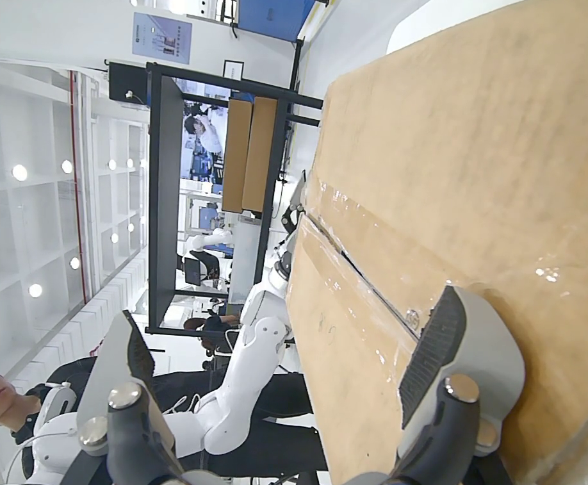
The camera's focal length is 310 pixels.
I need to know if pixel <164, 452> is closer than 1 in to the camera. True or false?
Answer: false
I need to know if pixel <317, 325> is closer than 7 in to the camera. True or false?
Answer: false
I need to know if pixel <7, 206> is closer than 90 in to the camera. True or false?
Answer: false
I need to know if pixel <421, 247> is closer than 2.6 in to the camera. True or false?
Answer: false
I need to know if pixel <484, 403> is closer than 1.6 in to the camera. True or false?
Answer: false
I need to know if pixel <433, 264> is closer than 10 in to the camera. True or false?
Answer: true
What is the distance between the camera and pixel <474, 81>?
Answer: 4 in
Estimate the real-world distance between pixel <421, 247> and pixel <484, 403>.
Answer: 3 in
